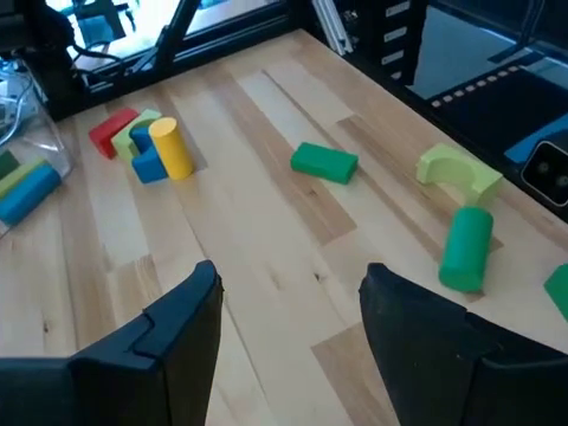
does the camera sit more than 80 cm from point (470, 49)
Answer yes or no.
yes
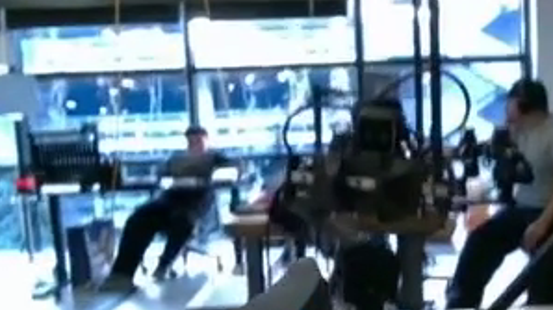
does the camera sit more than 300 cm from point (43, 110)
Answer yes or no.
yes
